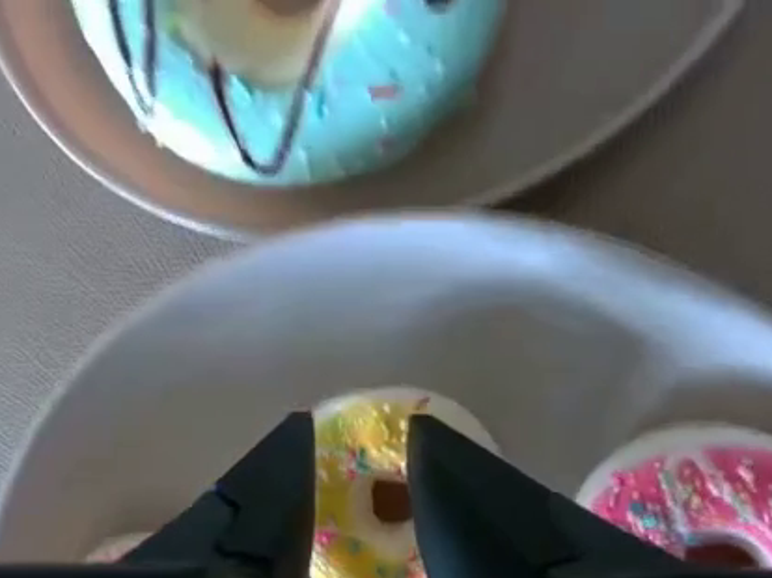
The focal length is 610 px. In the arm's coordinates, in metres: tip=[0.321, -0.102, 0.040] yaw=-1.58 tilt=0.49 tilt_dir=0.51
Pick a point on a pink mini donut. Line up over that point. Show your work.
Pink mini donut: at (713, 508)
Where the gripper would land: (380, 441)
Gap right in the image ~ 0.058 m
Gap up in the image ~ -0.010 m
Image right, in the arm's axes = (cos(yaw), sin(yaw)) = (cos(-1.58), sin(-1.58)) = (-0.009, -1.000)
Image up, in the arm's axes = (-sin(yaw), cos(yaw)) = (1.000, -0.009)
Move = gap right * image right + gap up * image up = 0.058 * (-0.009, -1.000) + (-0.010) * (1.000, -0.009) = (-0.011, -0.058) m
New position = tip + move = (0.321, -0.102) + (-0.011, -0.058) = (0.310, -0.160) m
Length of the move = sqrt((-0.011)**2 + (-0.058)**2) = 0.059 m
Lined up to begin with (within 0.02 m)? 0.059 >= 0.02, so no
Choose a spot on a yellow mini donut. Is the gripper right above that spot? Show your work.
Yellow mini donut: at (362, 522)
Where the gripper would land: (380, 441)
Gap right in the image ~ -0.004 m
Gap up in the image ~ -0.016 m
Image right, in the arm's axes = (cos(yaw), sin(yaw)) = (cos(-1.58), sin(-1.58)) = (-0.009, -1.000)
Image up, in the arm's axes = (-sin(yaw), cos(yaw)) = (1.000, -0.009)
Move = gap right * image right + gap up * image up = -0.004 * (-0.009, -1.000) + (-0.016) * (1.000, -0.009) = (-0.016, 0.004) m
New position = tip + move = (0.321, -0.102) + (-0.016, 0.004) = (0.305, -0.098) m
Length of the move = sqrt((-0.016)**2 + 0.004**2) = 0.016 m
Lined up (within 0.02 m)? 0.016 < 0.02, so yes
